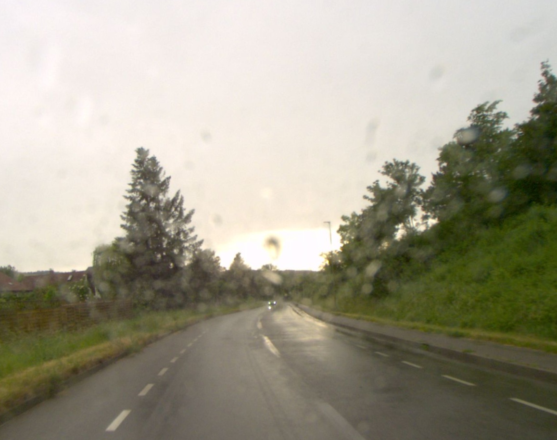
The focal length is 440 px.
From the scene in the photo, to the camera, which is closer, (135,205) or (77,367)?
(77,367)

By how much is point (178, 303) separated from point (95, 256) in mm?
28436

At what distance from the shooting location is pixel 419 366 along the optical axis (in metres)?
10.2

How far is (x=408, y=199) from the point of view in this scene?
33092mm

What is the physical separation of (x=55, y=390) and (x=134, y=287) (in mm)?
31558

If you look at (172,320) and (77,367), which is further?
(172,320)

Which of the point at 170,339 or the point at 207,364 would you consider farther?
the point at 170,339

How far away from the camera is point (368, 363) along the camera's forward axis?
10.7 m

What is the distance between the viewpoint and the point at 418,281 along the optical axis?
25.9 metres

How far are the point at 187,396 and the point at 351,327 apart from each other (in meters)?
15.8

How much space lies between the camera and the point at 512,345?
477 inches

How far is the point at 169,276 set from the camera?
38717 mm

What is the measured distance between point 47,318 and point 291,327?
500 inches

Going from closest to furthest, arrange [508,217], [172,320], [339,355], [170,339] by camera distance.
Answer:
1. [339,355]
2. [170,339]
3. [172,320]
4. [508,217]

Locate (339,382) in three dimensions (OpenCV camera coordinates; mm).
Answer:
(1127, 3125, 8326)

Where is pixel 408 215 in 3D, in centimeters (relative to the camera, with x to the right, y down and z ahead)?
(925, -10, 3529)

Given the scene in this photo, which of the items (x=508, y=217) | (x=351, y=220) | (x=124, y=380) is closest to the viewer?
(x=124, y=380)

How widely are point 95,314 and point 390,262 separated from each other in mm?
19849

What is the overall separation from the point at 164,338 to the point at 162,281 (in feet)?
75.8

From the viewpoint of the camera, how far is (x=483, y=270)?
2010 centimetres

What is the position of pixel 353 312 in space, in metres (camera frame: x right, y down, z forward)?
(5.22, 6.84, 32.58)

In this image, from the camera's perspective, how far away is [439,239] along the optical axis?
103ft

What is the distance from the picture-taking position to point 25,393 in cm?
608
